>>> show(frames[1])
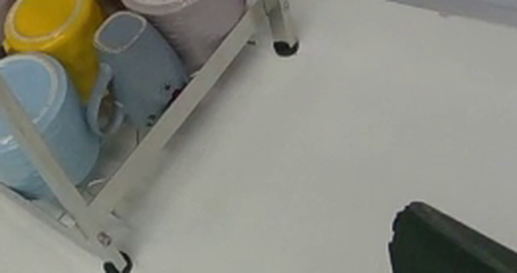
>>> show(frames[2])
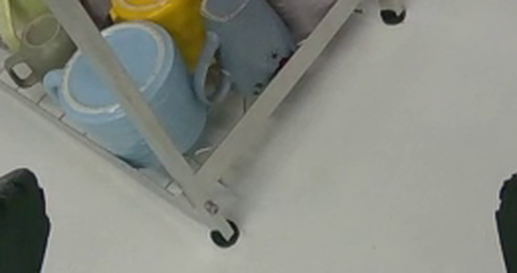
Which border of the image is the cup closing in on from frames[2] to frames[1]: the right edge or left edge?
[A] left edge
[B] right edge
[A] left edge
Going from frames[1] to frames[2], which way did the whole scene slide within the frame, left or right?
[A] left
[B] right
[B] right
